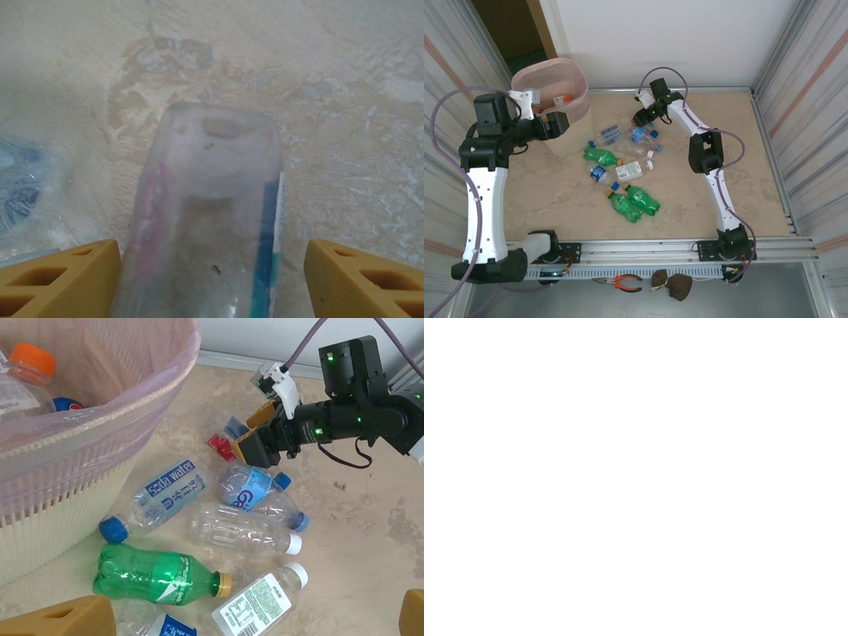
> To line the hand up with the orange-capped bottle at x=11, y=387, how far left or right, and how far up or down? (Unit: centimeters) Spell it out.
left: nineteen centimetres, then up: two centimetres
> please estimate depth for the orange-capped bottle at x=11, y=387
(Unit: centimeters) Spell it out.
twenty-seven centimetres
